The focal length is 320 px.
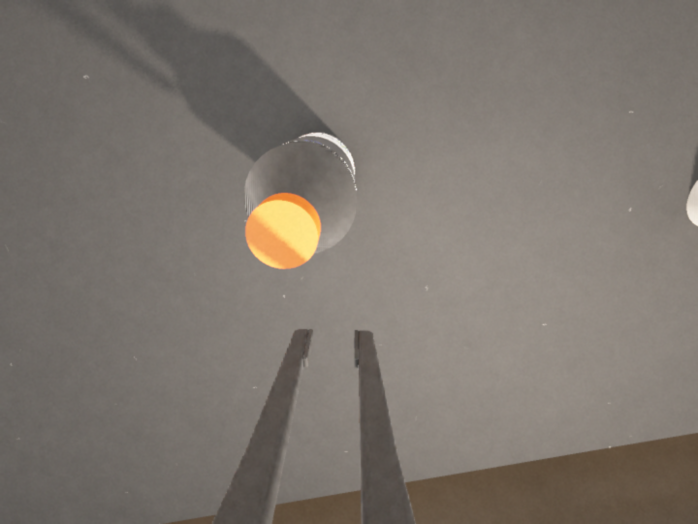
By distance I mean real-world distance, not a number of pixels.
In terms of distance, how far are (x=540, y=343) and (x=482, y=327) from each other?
0.077 meters

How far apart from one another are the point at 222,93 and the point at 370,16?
0.137m

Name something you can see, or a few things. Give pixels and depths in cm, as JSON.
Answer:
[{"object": "bottle", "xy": [290, 215], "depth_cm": 12.9}]

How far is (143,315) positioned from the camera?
36.8 centimetres

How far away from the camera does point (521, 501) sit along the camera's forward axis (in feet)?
1.885

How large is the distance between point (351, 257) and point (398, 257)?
5.0cm

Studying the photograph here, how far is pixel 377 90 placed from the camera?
0.893ft

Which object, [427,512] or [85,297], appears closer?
[85,297]

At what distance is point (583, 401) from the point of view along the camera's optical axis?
42.3cm

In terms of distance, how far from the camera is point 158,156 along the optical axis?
0.968 ft

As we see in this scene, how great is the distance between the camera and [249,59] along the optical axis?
263 mm

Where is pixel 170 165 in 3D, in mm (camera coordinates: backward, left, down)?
(-298, 167, -90)

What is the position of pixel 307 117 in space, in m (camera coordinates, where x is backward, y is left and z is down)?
(-0.281, 0.036, -0.127)

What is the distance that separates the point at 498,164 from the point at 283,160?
0.733 ft

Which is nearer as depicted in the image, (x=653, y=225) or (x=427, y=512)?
(x=653, y=225)

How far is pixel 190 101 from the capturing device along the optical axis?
27.6 cm

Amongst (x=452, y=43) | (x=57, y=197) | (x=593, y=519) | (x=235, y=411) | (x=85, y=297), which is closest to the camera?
(x=452, y=43)

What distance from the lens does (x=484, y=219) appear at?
1.048 ft
